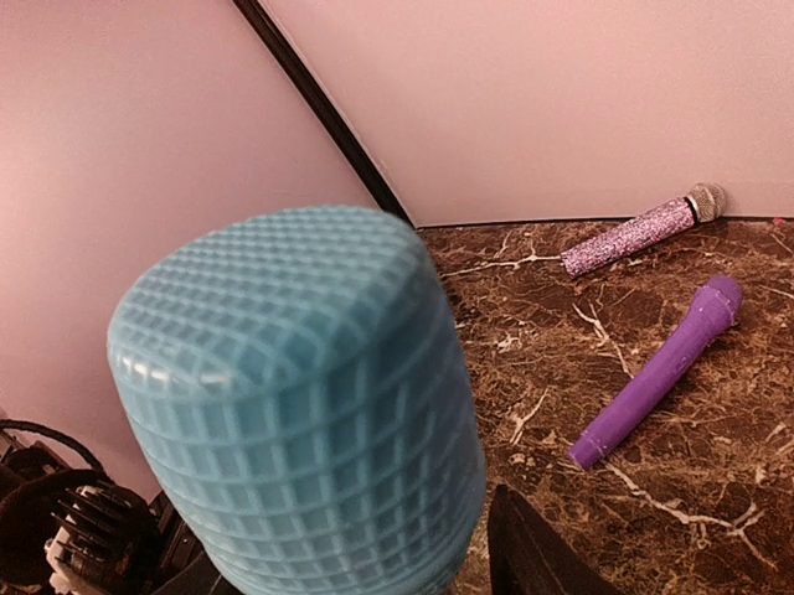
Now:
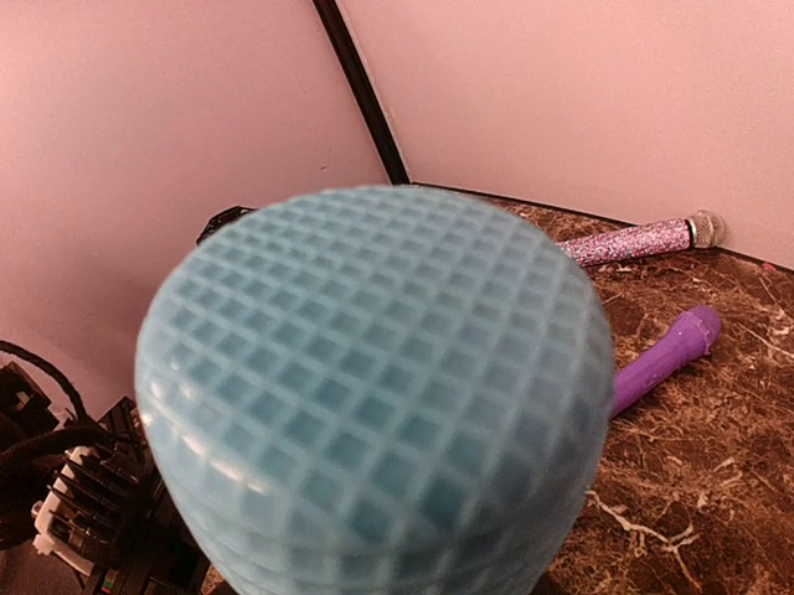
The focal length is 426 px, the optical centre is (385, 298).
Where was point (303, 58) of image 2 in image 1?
[287, 128]
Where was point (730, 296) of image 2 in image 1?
[746, 261]
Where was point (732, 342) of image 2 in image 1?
[758, 306]
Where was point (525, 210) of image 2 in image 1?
[528, 229]
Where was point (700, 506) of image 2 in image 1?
[759, 481]
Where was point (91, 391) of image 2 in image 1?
[135, 478]
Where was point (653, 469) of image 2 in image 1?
[701, 454]
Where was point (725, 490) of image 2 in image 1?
[782, 458]
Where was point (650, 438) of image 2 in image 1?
[693, 423]
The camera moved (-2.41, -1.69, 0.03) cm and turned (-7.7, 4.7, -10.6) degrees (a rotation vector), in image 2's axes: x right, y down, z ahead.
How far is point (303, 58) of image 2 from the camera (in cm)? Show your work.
Match in image 1: (287, 128)
Lens distortion: too large to triangulate
Depth by eye ≈ 70.6 cm
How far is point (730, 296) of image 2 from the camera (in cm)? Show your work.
Match in image 1: (746, 261)
Lens distortion: too large to triangulate
Depth by eye ≈ 38.3 cm
